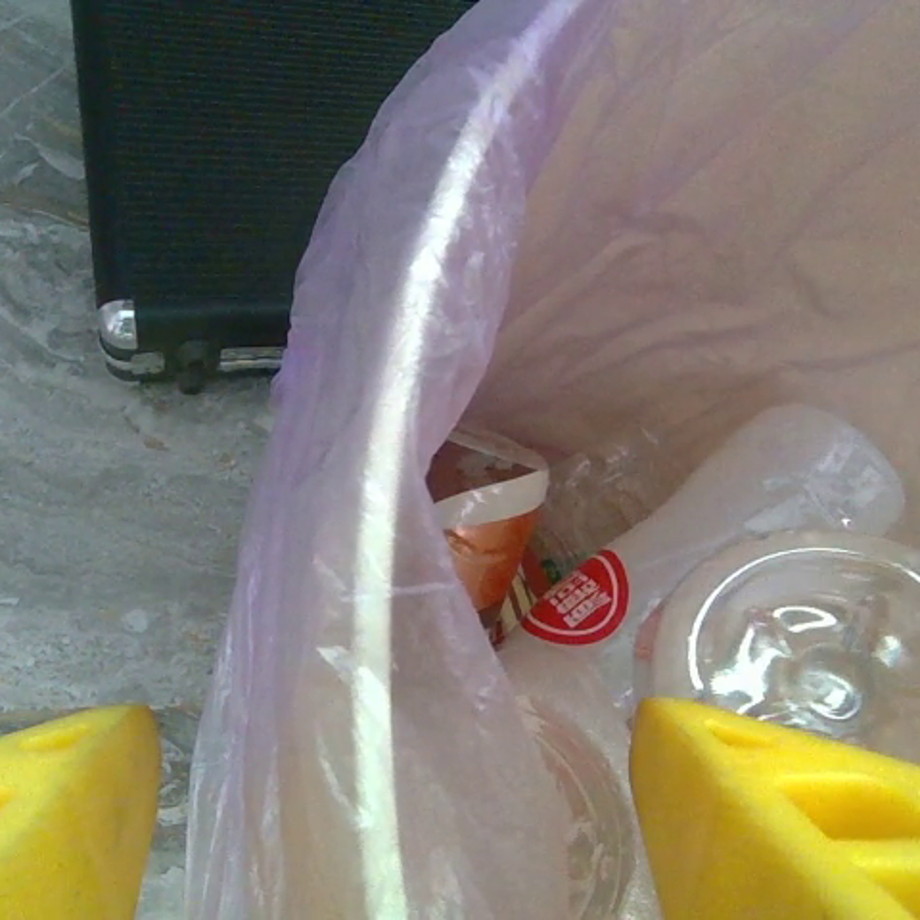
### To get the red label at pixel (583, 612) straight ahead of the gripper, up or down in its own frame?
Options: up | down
down

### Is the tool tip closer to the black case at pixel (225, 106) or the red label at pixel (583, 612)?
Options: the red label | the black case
the red label

